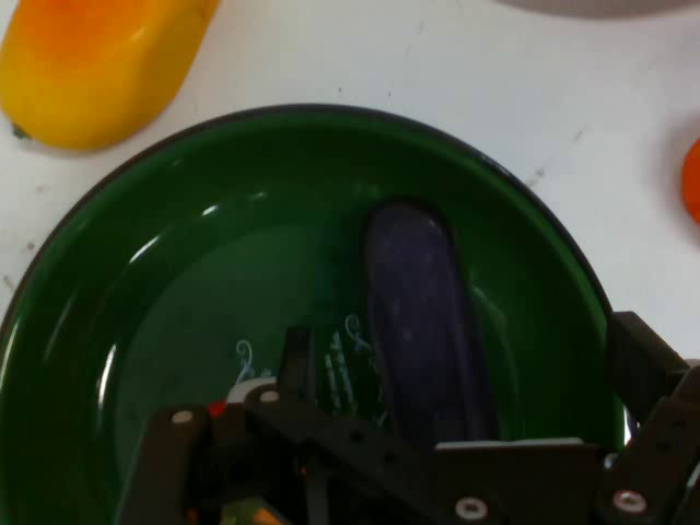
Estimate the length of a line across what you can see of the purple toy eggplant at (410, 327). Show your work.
Physical size ≈ 3.4 cm
Edges: (371, 336), (472, 314)
Size in the image = √((472 - 371)² + (336 - 314)²) = 103 px
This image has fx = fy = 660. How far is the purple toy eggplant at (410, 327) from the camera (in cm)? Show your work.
Distance = focal length · physical size / size in the image = 660 · 3.4 / 103 = 21.8 cm
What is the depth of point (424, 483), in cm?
9.9
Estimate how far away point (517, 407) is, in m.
0.250
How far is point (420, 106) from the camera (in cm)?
27.8
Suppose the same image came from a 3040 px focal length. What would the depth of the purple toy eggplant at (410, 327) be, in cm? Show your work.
Distance = focal length · physical size / size in the image = 3040 · 3.4 / 103 = 100.3 cm
